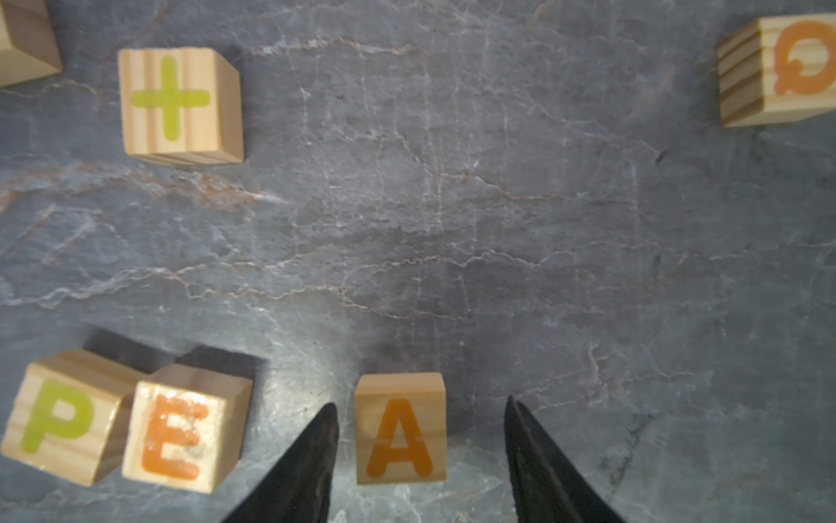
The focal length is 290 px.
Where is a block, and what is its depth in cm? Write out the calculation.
Pixel: (399, 402)
Edges: (356, 429), (445, 427)
Apparent span = sqrt((445 - 356)^2 + (429 - 427)^2) = 89 px
Physical span: about 2.7 cm
Distance from the camera = focal length * physical span / apparent span = 290 * 2.7 / 89 = 8.8 cm
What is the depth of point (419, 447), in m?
0.089
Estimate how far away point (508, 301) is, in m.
0.110
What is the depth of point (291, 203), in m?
0.105
